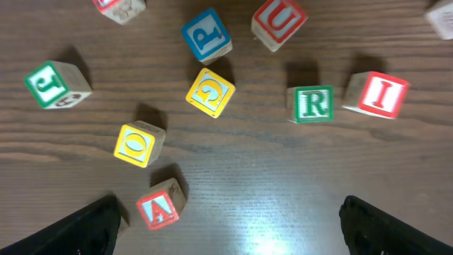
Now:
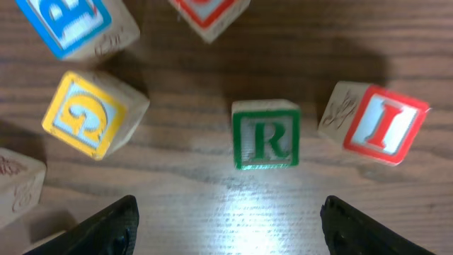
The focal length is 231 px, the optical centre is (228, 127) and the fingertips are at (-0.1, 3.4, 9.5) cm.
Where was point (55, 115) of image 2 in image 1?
[193, 92]
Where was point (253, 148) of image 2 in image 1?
[306, 109]
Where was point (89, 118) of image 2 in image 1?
[212, 93]
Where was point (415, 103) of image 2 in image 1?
[400, 81]
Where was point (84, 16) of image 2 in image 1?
[216, 38]
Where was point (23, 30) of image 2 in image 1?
[162, 48]
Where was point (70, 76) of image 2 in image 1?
[204, 70]
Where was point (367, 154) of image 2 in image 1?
[373, 112]
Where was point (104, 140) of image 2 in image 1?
[219, 106]
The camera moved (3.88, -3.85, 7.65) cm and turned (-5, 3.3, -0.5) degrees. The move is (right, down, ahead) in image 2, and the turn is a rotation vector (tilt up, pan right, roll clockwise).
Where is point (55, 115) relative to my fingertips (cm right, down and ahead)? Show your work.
Same point in image 1: (193, 92)
Lens distortion: small
Without the rotation = (193, 92) rotated by (5, -3.3, 0.5) degrees = (179, 70)
Disparity in x = 179 - 55 = 124 px
Pixels from centre = 179 - 228 = -49 px
Depth = (focal length · move right - pixels from centre · move ahead) / disparity = (231 · 3.88 - (-49) · 7.65) / 124 = (896.28 - (-374.85)) / 124 = 1271.13 / 124 = 10.3 cm
Right of the camera = (x - centre x) · depth / focal length = (55 - 228) · 10.3 / 231 = -7.7 cm
Down from the camera = (y - centre y) · depth / focal length = (115 - 127) · 10.3 / 231 = -0.5 cm
From the fingertips = (right, down, depth) - fingertips = (-7.7, -0.5, 10.3) - (-0.1, 3.4, 9.5) = (-7.6, -3.9, 0.8) cm
Between the fingers? no
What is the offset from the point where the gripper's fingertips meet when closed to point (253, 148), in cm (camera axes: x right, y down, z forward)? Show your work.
Same point in image 1: (306, 109)
Lens distortion: small
Without the rotation = (306, 109) rotated by (5, -3.3, 0.5) degrees = (292, 90)
Disparity in y = 90 - 148 = -58 px
Pixels from centre = 90 - 127 = -37 px
Depth = (focal length · move down - pixels from centre · move ahead) / disparity = (231 · (-3.85) - (-37) · 7.65) / (-58) = (-889.35 - (-283.05)) / (-58) = -606.3 / (-58) = 10.5 cm
Right of the camera = (x - centre x) · depth / focal length = (253 - 228) · 10.5 / 231 = 1.1 cm
Down from the camera = (y - centre y) · depth / focal length = (148 - 127) · 10.5 / 231 = 1.0 cm
From the fingertips = (right, down, depth) - fingertips = (1.1, 1.0, 10.5) - (-0.1, 3.4, 9.5) = (1.2, -2.4, 1.0) cm
Between the fingers? no
